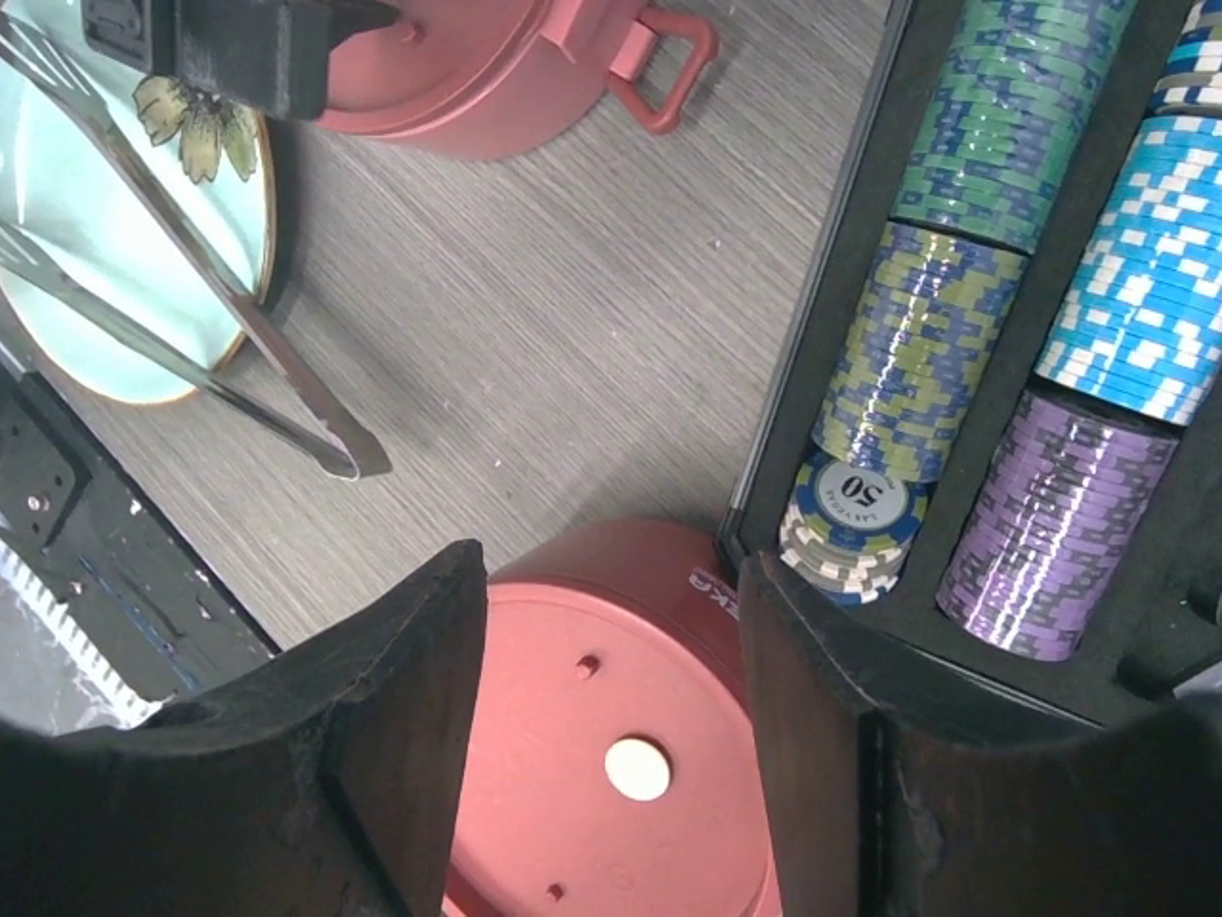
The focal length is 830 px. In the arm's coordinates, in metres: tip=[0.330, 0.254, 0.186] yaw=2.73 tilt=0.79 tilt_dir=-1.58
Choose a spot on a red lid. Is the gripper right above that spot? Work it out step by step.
Red lid: pixel (610, 822)
Going straight down, the gripper lands at: (753, 467)
Error right in the image ≈ -0.037 m
Error up in the image ≈ -0.113 m
Image right, in the arm's axes = (cos(yaw), sin(yaw)) = (cos(2.73), sin(2.73)) = (-0.916, 0.400)
Image up, in the arm's axes = (-sin(yaw), cos(yaw)) = (-0.400, -0.916)
Move = error right × image right + error up × image up = -0.037 × (-0.916, 0.400) + (-0.113) × (-0.400, -0.916) = (0.079, 0.089) m
Goal = tip + move = (0.330, 0.254) + (0.079, 0.089) = (0.409, 0.343) m
Length of the move = √(0.079² + 0.089²) = 0.119 m
Lined up (within 0.02 m)? 0.119 ≥ 0.02, so no
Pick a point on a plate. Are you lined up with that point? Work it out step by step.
Plate: pixel (48, 186)
Going straight down, the gripper lands at: (753, 467)
Error right in the image ≈ -0.372 m
Error up in the image ≈ 0.115 m
Image right, in the arm's axes = (cos(yaw), sin(yaw)) = (cos(2.73), sin(2.73)) = (-0.916, 0.400)
Image up, in the arm's axes = (-sin(yaw), cos(yaw)) = (-0.400, -0.916)
Move = error right × image right + error up × image up = -0.372 × (-0.916, 0.400) + 0.115 × (-0.400, -0.916) = (0.295, -0.254) m
Goal = tip + move = (0.330, 0.254) + (0.295, -0.254) = (0.625, 0.000) m
Length of the move = √(0.295² + (-0.254)²) = 0.389 m
Lined up (within 0.02 m)? 0.389 ≥ 0.02, so no
